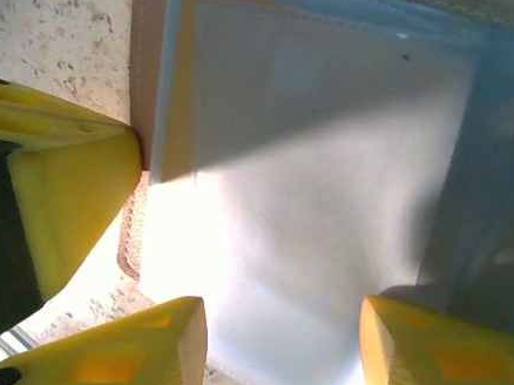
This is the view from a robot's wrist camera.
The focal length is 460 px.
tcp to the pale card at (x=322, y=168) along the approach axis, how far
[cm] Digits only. 1
